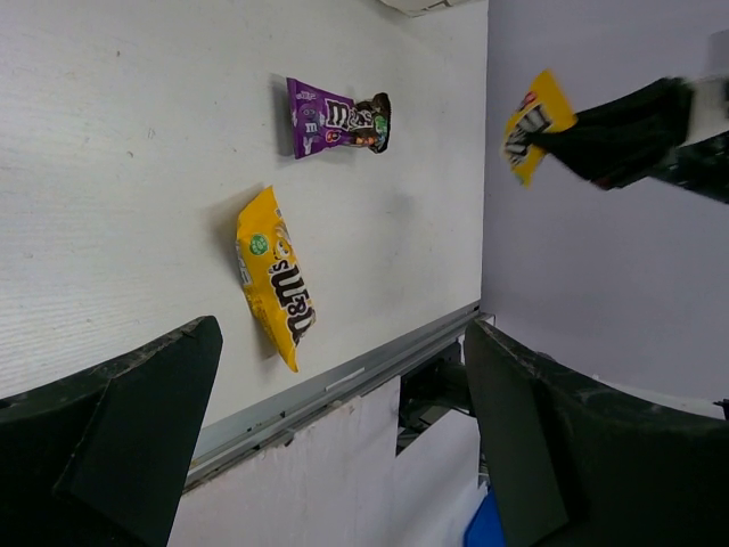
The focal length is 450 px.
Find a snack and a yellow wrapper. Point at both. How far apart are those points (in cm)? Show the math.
Snack: pixel (327, 120), depth ≈ 37.2 cm
Yellow wrapper: pixel (275, 287), depth ≈ 34.5 cm
Gap across the image ≈ 14.4 cm
Depth gap = 37.2 - 34.5 = 2.7 cm
Total distance = sqrt(gap across the image^2 + depth gap^2) = sqrt(14.4^2 + 2.7^2) = 14.7 cm
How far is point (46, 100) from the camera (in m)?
0.224
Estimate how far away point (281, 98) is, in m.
0.363
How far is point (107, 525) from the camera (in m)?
0.086
